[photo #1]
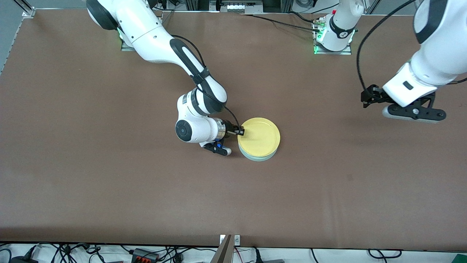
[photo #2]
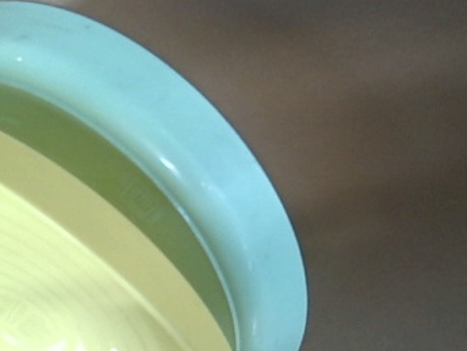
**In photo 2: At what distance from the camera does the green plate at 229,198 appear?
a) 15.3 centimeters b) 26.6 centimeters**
a) 15.3 centimeters

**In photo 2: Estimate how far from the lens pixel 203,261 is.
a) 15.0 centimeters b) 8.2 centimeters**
a) 15.0 centimeters

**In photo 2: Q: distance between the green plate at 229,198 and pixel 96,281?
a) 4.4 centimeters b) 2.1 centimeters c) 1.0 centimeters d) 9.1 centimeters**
a) 4.4 centimeters

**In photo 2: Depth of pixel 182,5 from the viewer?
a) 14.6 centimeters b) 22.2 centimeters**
a) 14.6 centimeters

